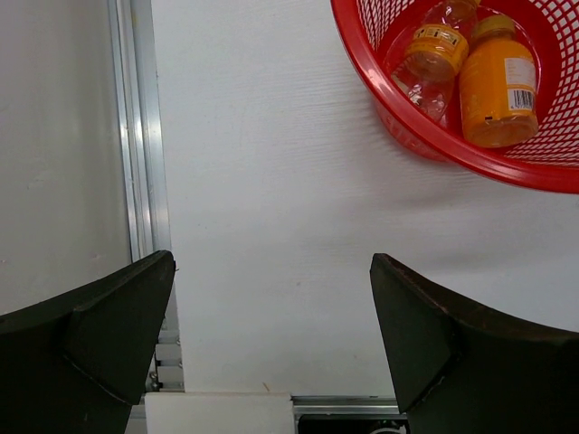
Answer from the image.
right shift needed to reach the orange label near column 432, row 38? Yes
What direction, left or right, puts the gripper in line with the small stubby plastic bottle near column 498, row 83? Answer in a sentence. Relative to my fingers, the small stubby plastic bottle near column 498, row 83 is on my right.
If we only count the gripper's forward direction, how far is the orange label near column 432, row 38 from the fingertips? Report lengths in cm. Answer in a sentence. Measured along the approach axis, the fingertips are short of the orange label near column 432, row 38 by 25.5 centimeters.
